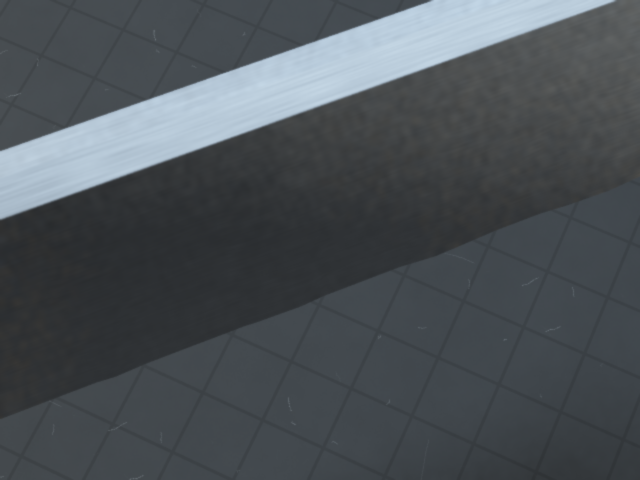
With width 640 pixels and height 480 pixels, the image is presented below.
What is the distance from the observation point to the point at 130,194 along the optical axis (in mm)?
338

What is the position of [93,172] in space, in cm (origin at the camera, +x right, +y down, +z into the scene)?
(-5.4, -1.6, 32.7)

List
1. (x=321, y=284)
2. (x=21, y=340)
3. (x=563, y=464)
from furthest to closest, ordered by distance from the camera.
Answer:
(x=563, y=464), (x=321, y=284), (x=21, y=340)

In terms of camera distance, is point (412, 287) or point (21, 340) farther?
point (412, 287)

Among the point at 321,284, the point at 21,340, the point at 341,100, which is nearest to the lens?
the point at 341,100

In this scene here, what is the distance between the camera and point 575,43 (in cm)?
36.0

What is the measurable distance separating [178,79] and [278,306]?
306 millimetres

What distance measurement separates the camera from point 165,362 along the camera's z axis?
676mm

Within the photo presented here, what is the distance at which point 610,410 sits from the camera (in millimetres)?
668

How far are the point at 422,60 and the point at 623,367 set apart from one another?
1.234 ft

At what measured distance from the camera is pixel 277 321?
68.4 centimetres

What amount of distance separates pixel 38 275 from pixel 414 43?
4.58 inches

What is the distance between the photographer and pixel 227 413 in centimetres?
66.7

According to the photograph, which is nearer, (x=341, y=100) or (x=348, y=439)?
(x=341, y=100)

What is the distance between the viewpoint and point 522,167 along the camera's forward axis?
42.7 centimetres

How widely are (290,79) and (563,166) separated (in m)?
0.138

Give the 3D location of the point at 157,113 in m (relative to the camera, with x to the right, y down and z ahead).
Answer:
(-0.040, -0.031, 0.332)

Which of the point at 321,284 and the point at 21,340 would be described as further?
the point at 321,284

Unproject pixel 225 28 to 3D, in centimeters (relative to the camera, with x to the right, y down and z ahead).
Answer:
(-5.2, -11.6, 74.4)

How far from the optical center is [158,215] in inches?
14.00

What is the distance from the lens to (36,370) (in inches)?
16.58

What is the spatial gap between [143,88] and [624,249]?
26.8 centimetres

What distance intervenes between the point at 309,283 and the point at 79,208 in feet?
0.413
